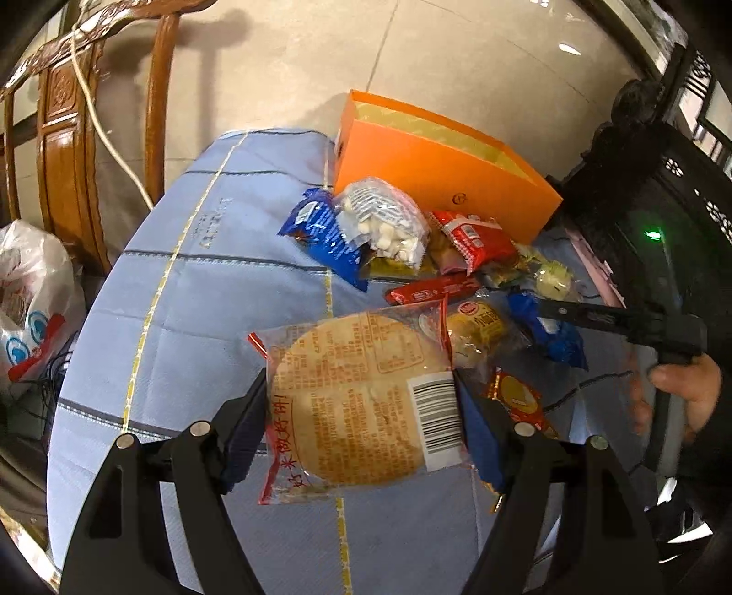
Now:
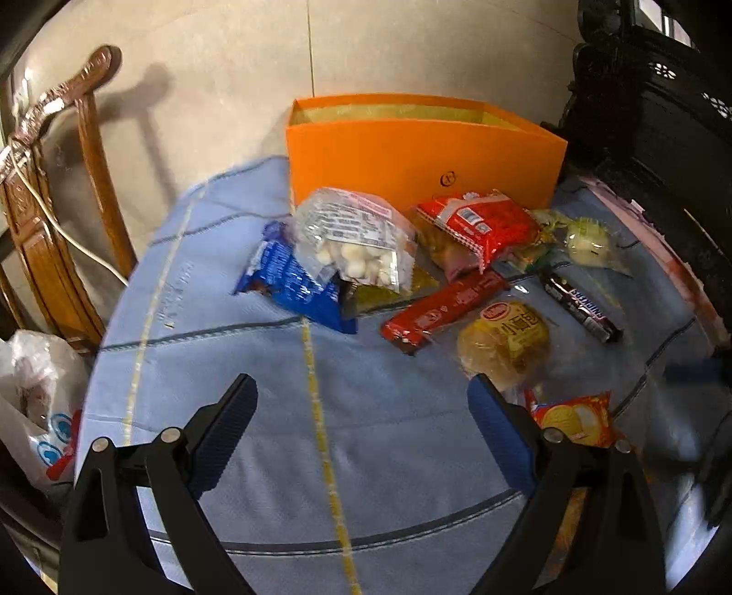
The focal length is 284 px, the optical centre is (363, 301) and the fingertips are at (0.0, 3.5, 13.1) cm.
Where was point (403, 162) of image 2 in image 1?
[431, 175]
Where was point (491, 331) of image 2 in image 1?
[467, 322]
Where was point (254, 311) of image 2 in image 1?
[285, 253]
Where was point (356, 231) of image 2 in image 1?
[395, 216]
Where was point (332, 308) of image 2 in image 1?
[353, 268]
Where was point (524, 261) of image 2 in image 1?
[500, 278]
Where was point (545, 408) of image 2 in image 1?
[500, 378]
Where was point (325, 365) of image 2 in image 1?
[341, 308]
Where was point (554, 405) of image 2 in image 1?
[505, 376]
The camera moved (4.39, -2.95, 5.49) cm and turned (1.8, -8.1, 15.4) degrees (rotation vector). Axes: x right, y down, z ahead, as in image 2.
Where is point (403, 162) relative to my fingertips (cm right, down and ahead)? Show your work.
Match in image 1: (431, 175)
Lens distortion: small
Without the rotation = (431, 175) rotated by (-1.8, 8.1, -15.4) degrees = (437, 162)
Parallax in x = 437 - 403 = 34 px
Pixels from centre = 437 - 363 = 74 px
Depth = (focal length * move right - pixels from centre * move ahead) / parallax = (284 * 4.39 - 74 * 5.49) / 34 = (1246.76 - 406.26) / 34 = 840.5 / 34 = 24.7 cm
Right of the camera ~ 3.9 cm
Down from the camera ~ -13.3 cm
From the fingertips = (right, down, depth) - fingertips = (3.9, -13.3, 24.7) - (0.0, 3.5, 13.1) = (3.9, -16.8, 11.6) cm
Is that point where the fingertips would close? no
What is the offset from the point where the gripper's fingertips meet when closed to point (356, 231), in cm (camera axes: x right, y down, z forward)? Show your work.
Match in image 1: (395, 216)
Lens distortion: small
Without the rotation = (395, 216) rotated by (-1.8, 8.1, -15.4) degrees = (412, 213)
Parallax in x = 412 - 356 = 56 px
Pixels from centre = 412 - 363 = 49 px
Depth = (focal length * move right - pixels from centre * move ahead) / parallax = (284 * 4.39 - 49 * 5.49) / 56 = (1246.76 - 269.01) / 56 = 977.75 / 56 = 17.5 cm
Right of the camera = (x - centre x) * depth / focal length = (356 - 363) * 17.5 / 284 = -0.4 cm
Down from the camera = (y - centre y) * depth / focal length = (231 - 301) * 17.5 / 284 = -4.3 cm
From the fingertips = (right, down, depth) - fingertips = (-0.4, -4.3, 17.5) - (0.0, 3.5, 13.1) = (-0.4, -7.8, 4.4) cm
Is that point where the fingertips would close? no
